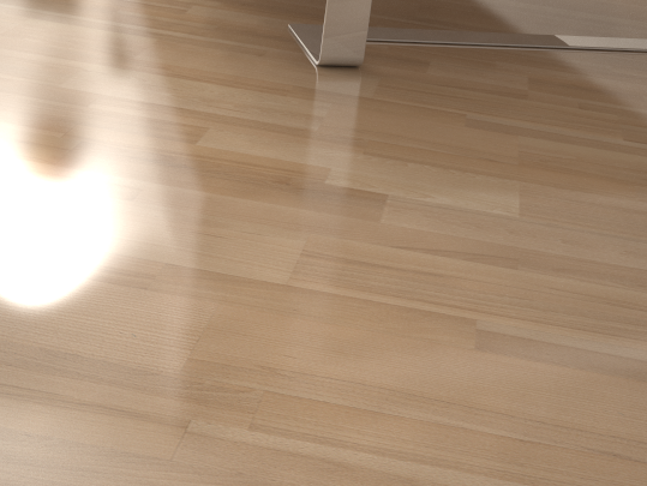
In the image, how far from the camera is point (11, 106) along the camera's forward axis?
3.80 feet

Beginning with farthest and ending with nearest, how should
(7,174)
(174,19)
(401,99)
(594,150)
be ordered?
(174,19), (401,99), (594,150), (7,174)

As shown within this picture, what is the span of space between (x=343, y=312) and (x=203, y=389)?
0.48 feet

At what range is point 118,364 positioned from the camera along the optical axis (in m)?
0.76

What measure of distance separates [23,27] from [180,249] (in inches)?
25.4

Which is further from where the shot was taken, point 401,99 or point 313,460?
point 401,99

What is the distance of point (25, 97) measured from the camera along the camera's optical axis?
119 cm

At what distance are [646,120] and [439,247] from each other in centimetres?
53

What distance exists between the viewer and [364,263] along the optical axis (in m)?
0.93

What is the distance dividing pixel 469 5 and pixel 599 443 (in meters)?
1.22

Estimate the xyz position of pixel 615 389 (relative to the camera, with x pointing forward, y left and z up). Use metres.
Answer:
(0.80, -0.21, -0.11)

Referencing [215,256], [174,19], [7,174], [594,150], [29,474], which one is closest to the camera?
[29,474]

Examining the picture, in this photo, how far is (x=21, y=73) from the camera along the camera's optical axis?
125cm

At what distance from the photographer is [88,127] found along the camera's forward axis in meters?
1.13

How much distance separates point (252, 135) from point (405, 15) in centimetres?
64

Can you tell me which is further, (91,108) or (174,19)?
(174,19)

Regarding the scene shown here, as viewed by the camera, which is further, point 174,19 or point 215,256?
point 174,19

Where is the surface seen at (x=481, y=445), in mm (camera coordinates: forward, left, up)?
(723, -104, -129)

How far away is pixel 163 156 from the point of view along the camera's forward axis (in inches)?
42.6

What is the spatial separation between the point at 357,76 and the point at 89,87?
0.35m

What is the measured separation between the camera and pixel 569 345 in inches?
33.2

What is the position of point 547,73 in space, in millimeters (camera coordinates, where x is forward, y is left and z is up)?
(1498, -325, 240)

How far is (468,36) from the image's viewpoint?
1.61 m
